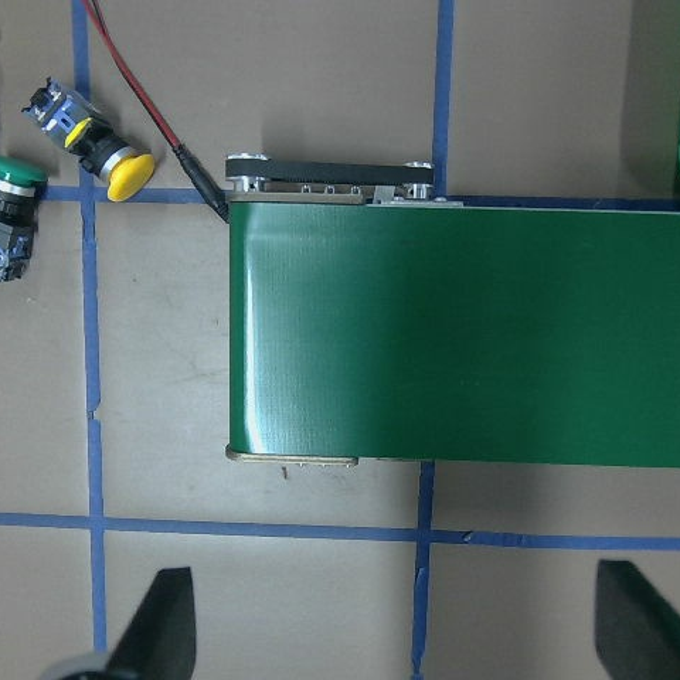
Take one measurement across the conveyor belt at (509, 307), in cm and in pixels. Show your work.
Real size ≈ 14.6 cm
Edge pixels: (505, 460), (512, 210)
Size in the image = √((512 - 505)² + (460 - 210)²) = 250 px
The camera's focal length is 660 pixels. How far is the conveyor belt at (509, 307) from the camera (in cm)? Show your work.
Distance from the camera = focal length · real size / size in the image = 660 · 14.6 / 250 = 38.5 cm
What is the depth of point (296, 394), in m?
0.387
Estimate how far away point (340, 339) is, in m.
0.381
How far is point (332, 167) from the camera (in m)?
0.383
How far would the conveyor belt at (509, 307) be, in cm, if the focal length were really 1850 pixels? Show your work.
Distance from the camera = focal length · real size / size in the image = 1850 · 14.6 / 250 = 108.0 cm
